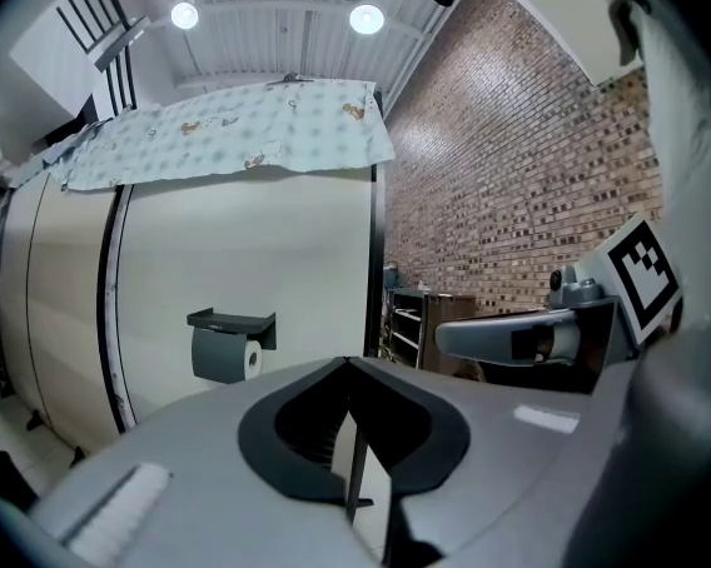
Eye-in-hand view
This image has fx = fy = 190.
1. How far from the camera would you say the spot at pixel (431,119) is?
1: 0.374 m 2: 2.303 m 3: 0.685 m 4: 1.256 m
2
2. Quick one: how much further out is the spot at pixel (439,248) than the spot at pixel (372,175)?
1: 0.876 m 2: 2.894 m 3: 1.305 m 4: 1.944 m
4
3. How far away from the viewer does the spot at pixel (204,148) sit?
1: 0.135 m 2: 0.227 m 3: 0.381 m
3
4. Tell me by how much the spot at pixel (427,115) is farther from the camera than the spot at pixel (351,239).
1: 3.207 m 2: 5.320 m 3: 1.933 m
3
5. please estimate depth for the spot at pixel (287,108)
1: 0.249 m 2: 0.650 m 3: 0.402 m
3
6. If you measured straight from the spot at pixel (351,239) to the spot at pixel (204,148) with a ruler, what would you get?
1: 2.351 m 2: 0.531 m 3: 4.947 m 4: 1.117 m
2
